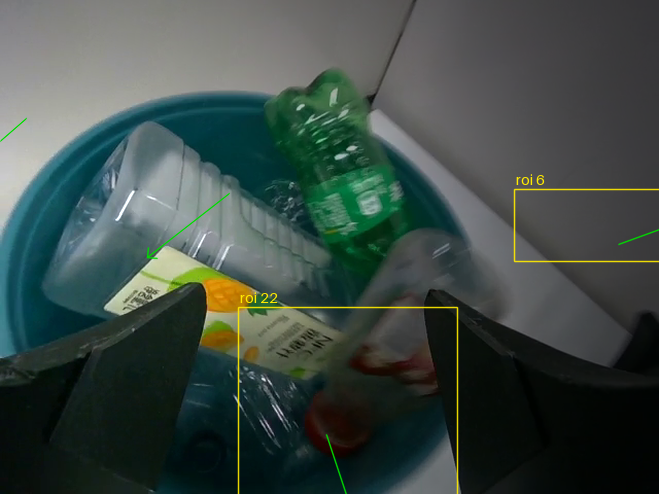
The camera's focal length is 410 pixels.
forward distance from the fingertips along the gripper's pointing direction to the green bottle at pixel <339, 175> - 4.0 inches
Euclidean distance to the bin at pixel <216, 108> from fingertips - 6.9 inches
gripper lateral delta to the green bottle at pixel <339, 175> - Right: 0.5 inches
